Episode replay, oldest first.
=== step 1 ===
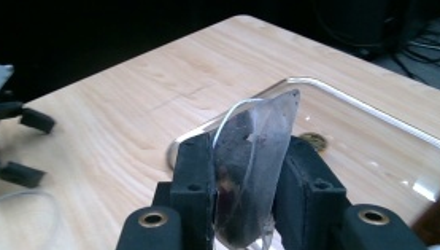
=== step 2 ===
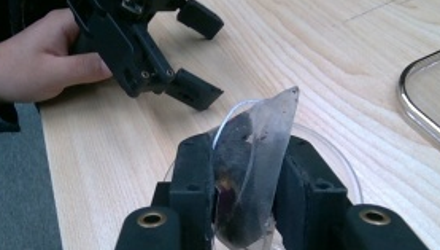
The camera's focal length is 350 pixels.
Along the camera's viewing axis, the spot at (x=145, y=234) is 64 millimetres out.
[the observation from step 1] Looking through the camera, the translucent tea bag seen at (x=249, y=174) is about 93 millimetres away.
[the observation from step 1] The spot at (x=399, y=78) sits 488 millimetres from the camera.
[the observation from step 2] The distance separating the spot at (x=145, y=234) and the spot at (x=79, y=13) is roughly 221 millimetres.
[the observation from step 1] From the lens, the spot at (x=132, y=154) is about 405 millimetres away.
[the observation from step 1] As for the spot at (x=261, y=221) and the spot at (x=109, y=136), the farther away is the spot at (x=109, y=136).
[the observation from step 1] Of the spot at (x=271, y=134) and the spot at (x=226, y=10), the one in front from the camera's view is the spot at (x=271, y=134).
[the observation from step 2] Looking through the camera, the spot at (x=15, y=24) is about 292 millimetres away.
